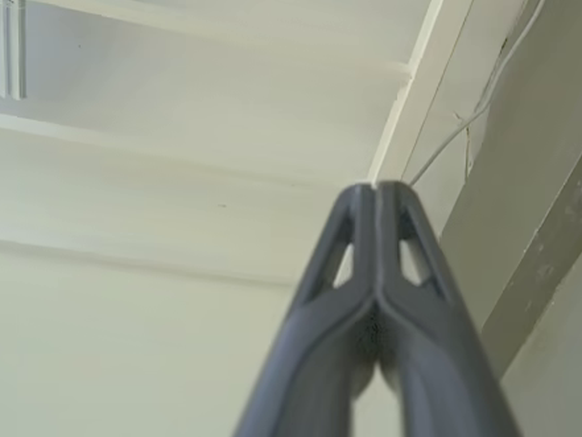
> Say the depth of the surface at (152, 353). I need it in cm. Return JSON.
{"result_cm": 99.6}
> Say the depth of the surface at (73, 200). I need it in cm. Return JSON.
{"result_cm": 99.6}
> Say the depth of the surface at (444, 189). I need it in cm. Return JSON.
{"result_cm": 106.5}
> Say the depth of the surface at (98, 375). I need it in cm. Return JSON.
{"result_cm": 97.9}
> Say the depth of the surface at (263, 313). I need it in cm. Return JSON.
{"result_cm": 103.1}
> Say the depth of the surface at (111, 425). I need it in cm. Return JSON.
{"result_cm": 97.4}
